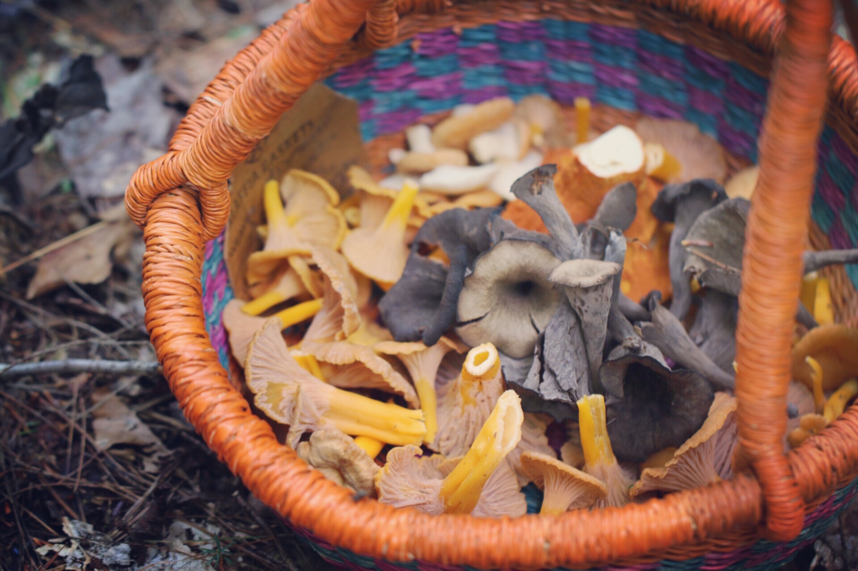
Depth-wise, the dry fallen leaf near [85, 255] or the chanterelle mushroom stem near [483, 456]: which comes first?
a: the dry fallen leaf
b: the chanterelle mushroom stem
b
